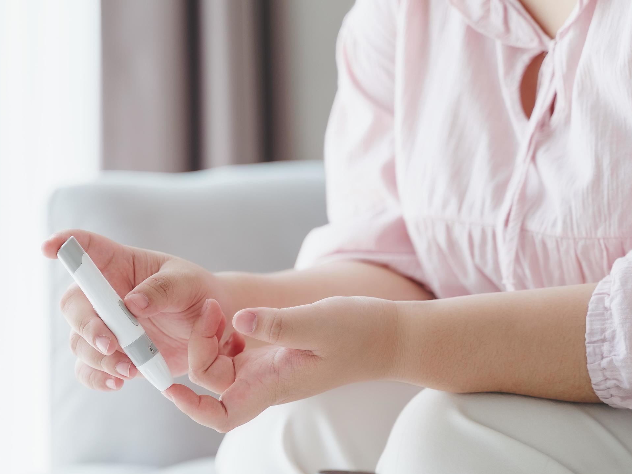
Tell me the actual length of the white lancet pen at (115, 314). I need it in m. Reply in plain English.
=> The longest measurement of the white lancet pen at (115, 314) is around 0.114 m.
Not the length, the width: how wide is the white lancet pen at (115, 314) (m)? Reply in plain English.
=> The breadth of the white lancet pen at (115, 314) is about 0.018 m.
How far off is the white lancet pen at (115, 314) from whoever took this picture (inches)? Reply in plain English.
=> The range from the camera to the white lancet pen at (115, 314) is 30.4 in.
